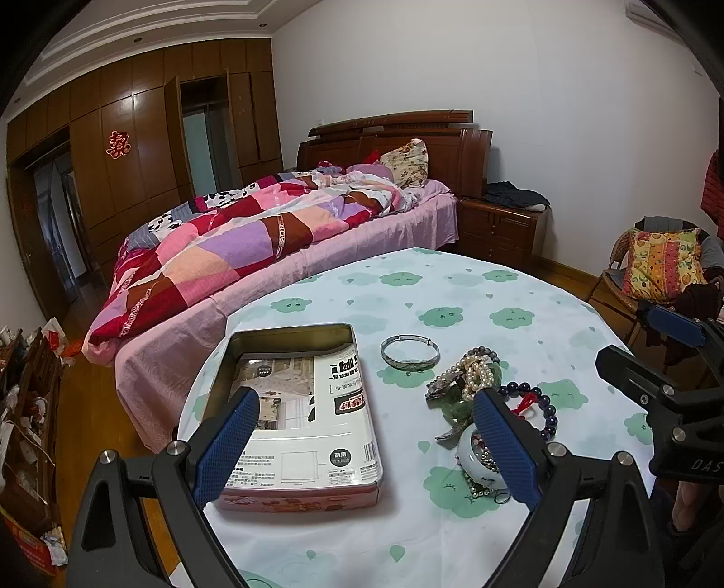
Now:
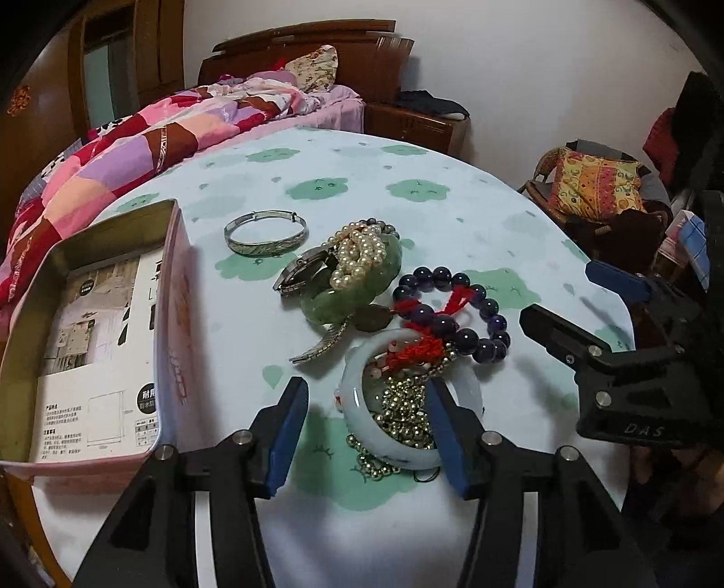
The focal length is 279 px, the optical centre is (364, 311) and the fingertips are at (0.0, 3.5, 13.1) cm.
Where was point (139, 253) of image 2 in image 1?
[312, 355]
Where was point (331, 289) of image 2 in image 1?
[462, 399]
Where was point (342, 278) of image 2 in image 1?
[470, 395]
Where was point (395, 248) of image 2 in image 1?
[498, 372]
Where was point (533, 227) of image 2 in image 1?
[591, 341]
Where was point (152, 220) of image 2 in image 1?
[326, 334]
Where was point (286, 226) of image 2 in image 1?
[423, 348]
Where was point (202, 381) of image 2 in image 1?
[378, 448]
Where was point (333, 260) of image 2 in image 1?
[462, 381]
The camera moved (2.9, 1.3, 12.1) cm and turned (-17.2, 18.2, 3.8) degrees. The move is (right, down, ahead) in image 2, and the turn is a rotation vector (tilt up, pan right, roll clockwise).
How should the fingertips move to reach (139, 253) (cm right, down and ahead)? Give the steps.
Same point in image 1: (312, 355)
Lens distortion: too large to triangulate
Estimated depth: about 18.2 cm
Right of the camera: about -19.9 cm
Down from the camera: about -5.1 cm
From the fingertips = (right, down, depth) - fingertips = (-19.9, -5.1, 18.2) - (0.0, 3.5, 13.1) = (-19.9, -8.6, 5.1) cm
Between the fingers? no
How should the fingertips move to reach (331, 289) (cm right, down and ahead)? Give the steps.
Same point in image 1: (462, 399)
Lens distortion: too large to triangulate
Estimated depth: about 14.4 cm
Right of the camera = (x - centre x) * depth / focal length = (331 - 364) * 14.4 / 279 = -1.7 cm
Down from the camera = (y - centre y) * depth / focal length = (289 - 311) * 14.4 / 279 = -1.1 cm
From the fingertips = (right, down, depth) - fingertips = (-1.7, -1.1, 14.4) - (0.0, 3.5, 13.1) = (-1.7, -4.6, 1.3) cm
Between the fingers? no
